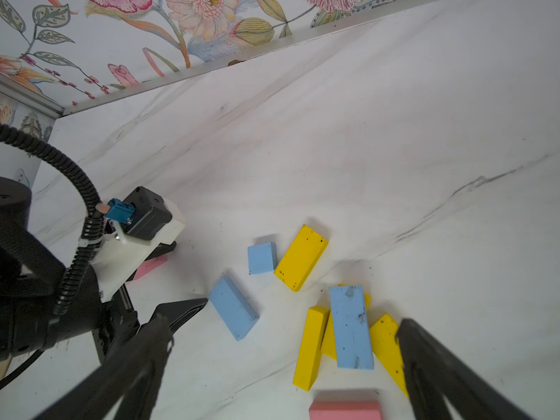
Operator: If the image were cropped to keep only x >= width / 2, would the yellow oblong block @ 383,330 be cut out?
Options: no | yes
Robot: no
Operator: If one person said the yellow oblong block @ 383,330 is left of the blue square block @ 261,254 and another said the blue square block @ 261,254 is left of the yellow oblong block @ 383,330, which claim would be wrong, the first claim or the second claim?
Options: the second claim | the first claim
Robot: the first claim
